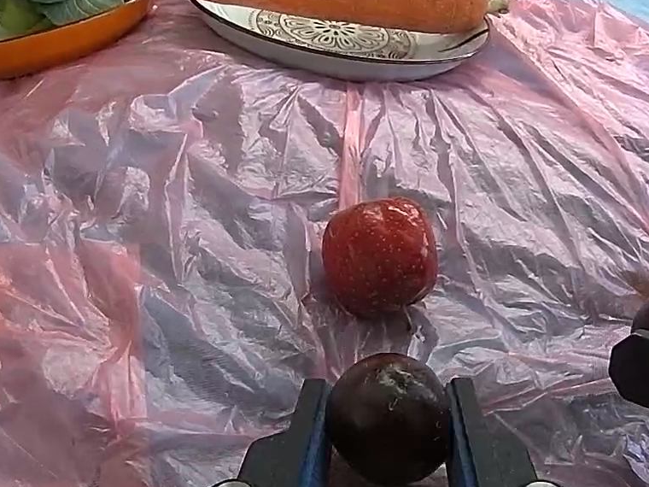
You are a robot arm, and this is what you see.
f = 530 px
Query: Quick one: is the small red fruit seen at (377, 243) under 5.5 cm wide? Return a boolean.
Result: True
